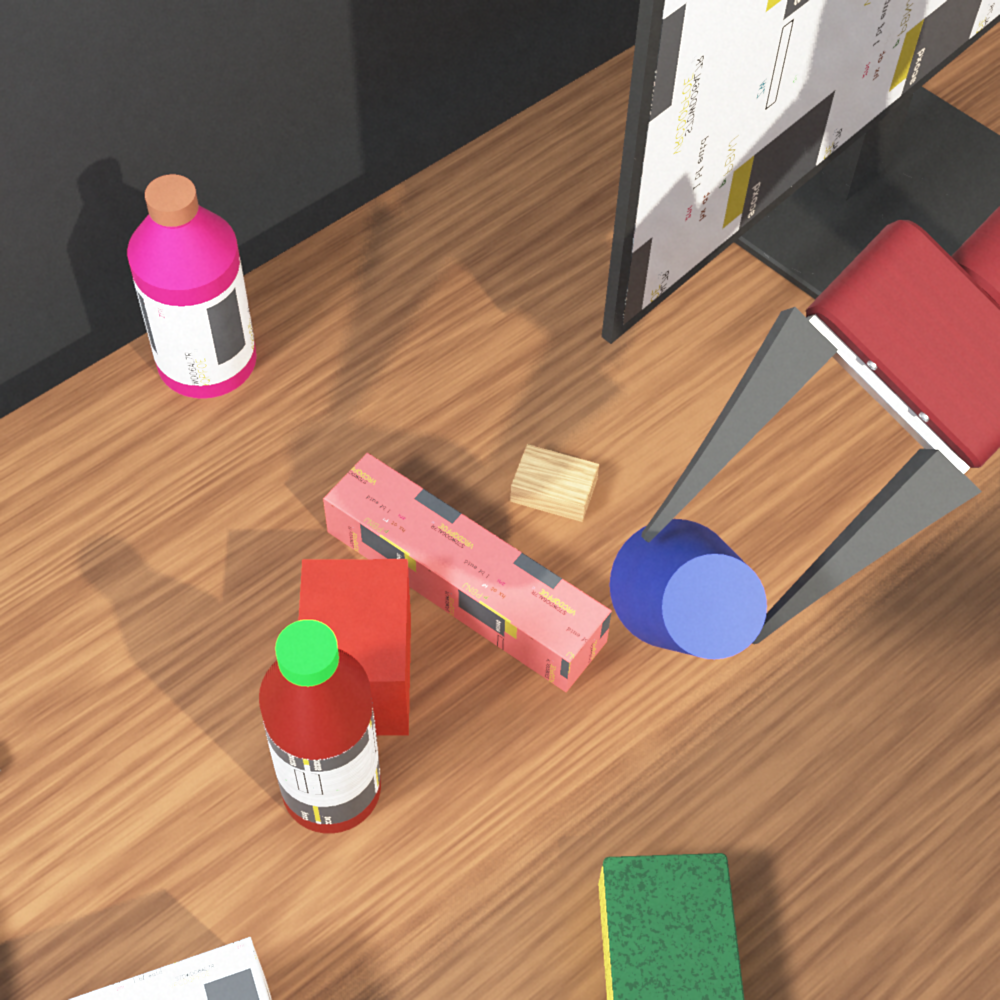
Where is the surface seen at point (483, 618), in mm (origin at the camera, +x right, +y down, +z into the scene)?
(-10, 71, 976)

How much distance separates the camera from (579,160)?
47.69 inches

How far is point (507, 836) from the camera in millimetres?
928

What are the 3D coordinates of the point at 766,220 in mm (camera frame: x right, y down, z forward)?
(192, -201, 1170)

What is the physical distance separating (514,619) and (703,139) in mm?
296

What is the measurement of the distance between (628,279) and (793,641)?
0.245 meters

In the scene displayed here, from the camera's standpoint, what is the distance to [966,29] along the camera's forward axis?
43.85 inches

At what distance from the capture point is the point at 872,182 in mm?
1191

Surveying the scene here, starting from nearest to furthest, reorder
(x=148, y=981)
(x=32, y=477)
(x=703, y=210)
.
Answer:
1. (x=148, y=981)
2. (x=703, y=210)
3. (x=32, y=477)

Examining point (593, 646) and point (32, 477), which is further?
point (32, 477)

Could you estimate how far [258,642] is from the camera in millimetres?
992

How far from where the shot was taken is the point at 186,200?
3.170 ft

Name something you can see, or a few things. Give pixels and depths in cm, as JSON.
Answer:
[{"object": "cup", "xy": [687, 592], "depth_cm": 70.4}, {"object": "bottle", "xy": [321, 730], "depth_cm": 81.8}]

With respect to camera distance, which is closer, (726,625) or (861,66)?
(726,625)

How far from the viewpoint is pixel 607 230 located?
1175 mm

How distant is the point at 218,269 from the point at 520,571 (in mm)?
263

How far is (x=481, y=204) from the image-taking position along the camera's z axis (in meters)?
1.186

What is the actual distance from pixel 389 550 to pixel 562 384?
0.189 metres
